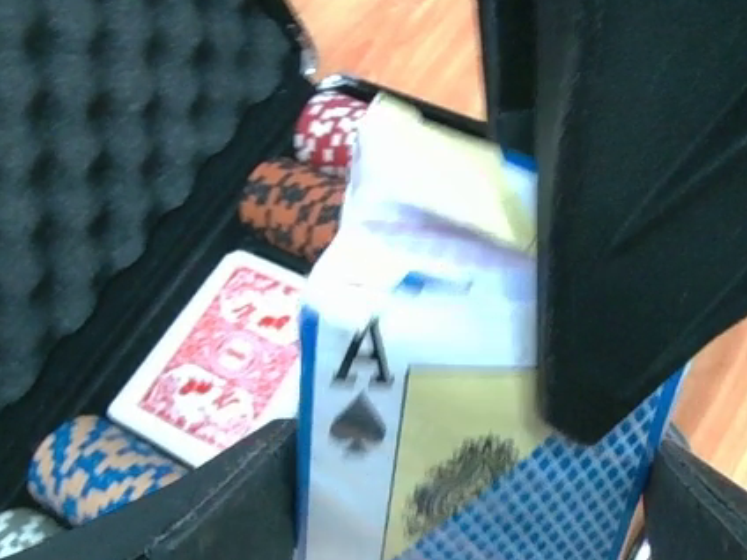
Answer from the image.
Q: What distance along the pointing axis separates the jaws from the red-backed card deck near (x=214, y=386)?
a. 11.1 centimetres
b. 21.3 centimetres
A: a.
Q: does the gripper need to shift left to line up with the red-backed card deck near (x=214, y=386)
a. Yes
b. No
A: a.
